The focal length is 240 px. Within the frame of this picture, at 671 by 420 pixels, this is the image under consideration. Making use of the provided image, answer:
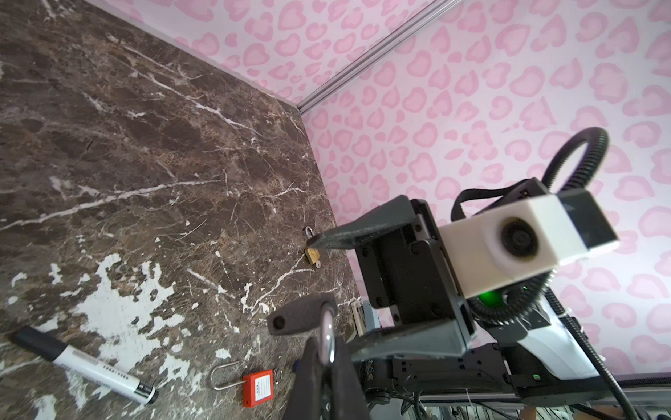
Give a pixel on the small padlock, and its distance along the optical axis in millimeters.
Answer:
(312, 256), 626 millimeters

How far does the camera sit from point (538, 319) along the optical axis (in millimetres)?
276

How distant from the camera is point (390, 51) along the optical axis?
796 millimetres

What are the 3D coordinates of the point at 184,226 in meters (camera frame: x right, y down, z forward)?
(-0.240, 0.024, 0.376)

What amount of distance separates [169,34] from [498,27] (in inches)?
32.01

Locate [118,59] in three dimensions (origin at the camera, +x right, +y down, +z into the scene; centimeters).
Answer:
(-34.6, -22.5, 37.2)

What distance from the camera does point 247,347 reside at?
40.3 cm

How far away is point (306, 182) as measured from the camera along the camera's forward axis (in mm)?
757

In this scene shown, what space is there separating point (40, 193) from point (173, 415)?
0.932 ft

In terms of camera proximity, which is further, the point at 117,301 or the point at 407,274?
the point at 117,301

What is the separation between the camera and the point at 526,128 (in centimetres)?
67.6

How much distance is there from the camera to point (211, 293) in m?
0.379

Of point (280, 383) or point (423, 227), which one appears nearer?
point (423, 227)

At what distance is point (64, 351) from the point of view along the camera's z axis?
22.0cm

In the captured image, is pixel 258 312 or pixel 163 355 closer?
pixel 163 355

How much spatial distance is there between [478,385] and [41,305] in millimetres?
595

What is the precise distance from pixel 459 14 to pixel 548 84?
0.978ft

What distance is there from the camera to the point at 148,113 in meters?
0.385
